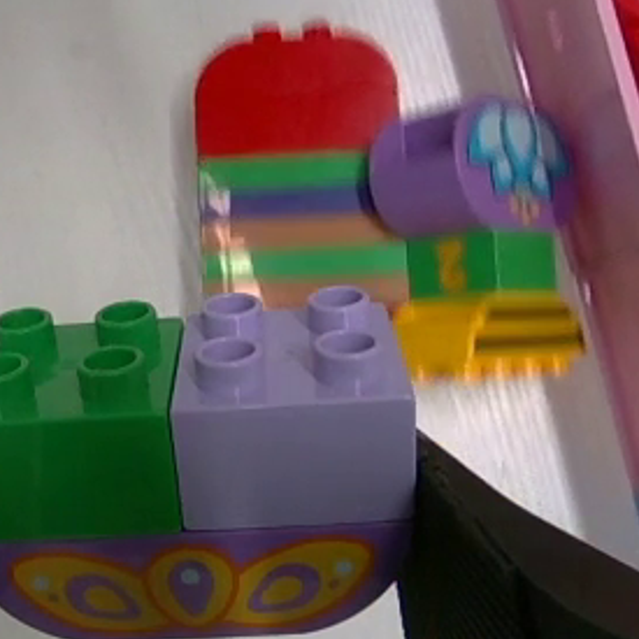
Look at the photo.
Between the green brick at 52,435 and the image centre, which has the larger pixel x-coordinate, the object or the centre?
The centre.
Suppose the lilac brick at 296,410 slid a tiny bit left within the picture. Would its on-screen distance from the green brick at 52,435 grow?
No.
